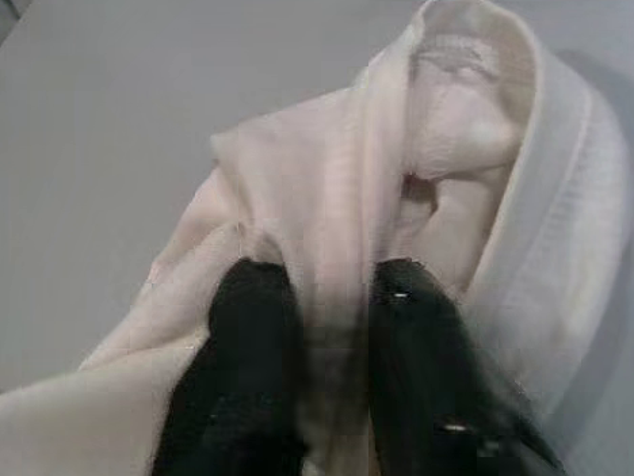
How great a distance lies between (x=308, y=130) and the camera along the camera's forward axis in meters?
0.109

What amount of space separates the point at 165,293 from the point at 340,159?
0.042 metres

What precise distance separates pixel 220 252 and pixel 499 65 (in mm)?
69

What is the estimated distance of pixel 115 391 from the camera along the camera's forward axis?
0.315ft

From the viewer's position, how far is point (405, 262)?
0.088m

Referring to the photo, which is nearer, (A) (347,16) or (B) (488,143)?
(B) (488,143)

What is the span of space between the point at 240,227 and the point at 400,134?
0.035 metres

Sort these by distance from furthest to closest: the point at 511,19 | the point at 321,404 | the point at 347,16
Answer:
the point at 347,16 > the point at 511,19 > the point at 321,404

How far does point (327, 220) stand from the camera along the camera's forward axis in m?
0.092

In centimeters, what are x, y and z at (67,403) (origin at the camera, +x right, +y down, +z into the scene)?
(-4.4, 3.0, 9.5)

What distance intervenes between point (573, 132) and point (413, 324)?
0.184 ft

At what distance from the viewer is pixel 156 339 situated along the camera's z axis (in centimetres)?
10.1

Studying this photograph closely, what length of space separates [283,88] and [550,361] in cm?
13.8

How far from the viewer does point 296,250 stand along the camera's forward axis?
0.089 meters

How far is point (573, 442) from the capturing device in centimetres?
9.3

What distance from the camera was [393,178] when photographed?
0.317 feet

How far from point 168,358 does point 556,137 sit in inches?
3.19

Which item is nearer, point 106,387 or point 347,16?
point 106,387

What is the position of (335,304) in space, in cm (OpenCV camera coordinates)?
(0.3, 1.1, 8.6)

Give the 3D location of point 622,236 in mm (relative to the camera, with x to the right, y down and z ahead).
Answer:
(52, 0, 98)

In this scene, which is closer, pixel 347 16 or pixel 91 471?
pixel 91 471

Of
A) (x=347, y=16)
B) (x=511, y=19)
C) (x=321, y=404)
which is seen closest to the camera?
(x=321, y=404)

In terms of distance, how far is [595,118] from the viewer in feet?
0.346
